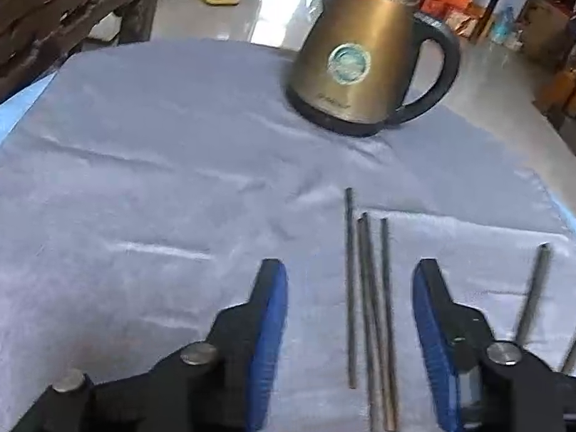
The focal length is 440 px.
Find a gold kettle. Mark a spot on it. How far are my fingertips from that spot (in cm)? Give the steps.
Where the fingertips would meet: at (344, 273), depth ≈ 13.1 cm
Gold kettle: at (352, 70), depth ≈ 56.3 cm
Forward = object depth - fingertip depth = 56.3 - 13.1 = 43.2 cm
Right of the fingertips ≈ 1.0 cm
Down from the fingertips ≈ -15.0 cm
Straight-line distance = √(forward² + right² + down²) = √(43.2² + 1.0² + (-15.0)²) = 45.7 cm
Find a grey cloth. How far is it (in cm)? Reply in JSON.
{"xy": [130, 209], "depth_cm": 36.6}
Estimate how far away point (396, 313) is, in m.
0.392
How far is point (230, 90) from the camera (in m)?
0.591
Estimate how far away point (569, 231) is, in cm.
64.4
